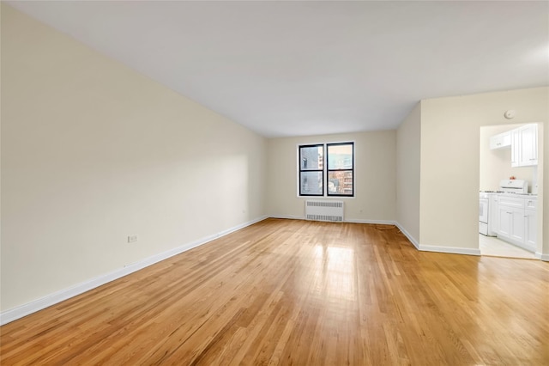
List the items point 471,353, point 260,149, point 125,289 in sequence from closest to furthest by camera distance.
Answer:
point 471,353, point 125,289, point 260,149

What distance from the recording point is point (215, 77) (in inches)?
119

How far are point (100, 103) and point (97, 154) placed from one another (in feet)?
1.88

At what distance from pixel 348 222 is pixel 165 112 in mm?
5208

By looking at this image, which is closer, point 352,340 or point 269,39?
point 352,340

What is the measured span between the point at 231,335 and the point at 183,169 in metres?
2.72

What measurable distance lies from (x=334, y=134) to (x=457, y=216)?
375cm

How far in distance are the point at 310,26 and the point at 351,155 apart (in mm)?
4994

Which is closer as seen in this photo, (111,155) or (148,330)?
(148,330)

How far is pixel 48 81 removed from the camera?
208 cm

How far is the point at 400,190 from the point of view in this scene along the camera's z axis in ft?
17.9

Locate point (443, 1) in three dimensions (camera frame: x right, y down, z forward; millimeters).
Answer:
(1285, -1383, 1710)

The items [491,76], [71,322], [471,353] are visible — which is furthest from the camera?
[491,76]

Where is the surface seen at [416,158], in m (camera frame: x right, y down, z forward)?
(2.55, -0.44, 4.04)

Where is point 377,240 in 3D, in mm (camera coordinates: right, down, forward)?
(2019, 1131, 4383)

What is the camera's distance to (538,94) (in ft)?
10.9

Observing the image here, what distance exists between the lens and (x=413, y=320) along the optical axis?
6.12 feet

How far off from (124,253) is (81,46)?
2330 millimetres

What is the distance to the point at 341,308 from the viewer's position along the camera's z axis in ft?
6.70

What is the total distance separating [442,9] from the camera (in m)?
1.79

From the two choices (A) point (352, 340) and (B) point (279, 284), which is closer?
(A) point (352, 340)

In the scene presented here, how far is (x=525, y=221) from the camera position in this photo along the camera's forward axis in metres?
3.69

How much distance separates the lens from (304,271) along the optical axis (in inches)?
114
